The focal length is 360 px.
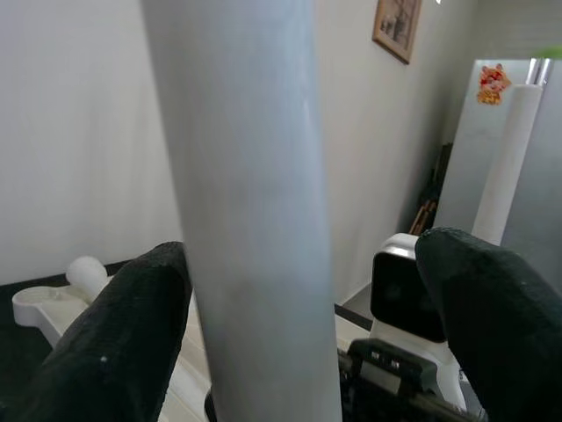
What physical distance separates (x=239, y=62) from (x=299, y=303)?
4.9cm

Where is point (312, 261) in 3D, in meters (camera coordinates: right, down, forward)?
(0.006, 0.011, 0.077)

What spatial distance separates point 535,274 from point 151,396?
0.253ft

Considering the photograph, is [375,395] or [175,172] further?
[375,395]

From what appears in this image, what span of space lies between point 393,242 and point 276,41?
15.4 cm

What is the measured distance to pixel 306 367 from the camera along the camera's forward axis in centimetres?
8.1

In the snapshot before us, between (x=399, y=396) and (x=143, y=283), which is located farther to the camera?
(x=399, y=396)

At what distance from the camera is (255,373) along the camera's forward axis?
7.8 centimetres

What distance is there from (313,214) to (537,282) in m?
0.045

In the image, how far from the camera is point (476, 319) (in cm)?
7.2

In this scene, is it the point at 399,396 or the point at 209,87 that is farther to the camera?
the point at 399,396

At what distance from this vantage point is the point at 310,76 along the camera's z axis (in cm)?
7.2

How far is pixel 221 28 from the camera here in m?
0.064

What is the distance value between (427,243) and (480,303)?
0.026 metres

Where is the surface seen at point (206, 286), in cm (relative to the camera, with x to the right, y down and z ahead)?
(-1.6, 1.6, 7.6)

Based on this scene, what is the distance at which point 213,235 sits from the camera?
74 mm

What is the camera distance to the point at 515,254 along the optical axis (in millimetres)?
74

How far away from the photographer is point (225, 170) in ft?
0.229

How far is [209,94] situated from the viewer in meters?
0.067

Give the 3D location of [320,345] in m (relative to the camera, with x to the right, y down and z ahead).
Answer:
(0.009, 0.032, 0.083)
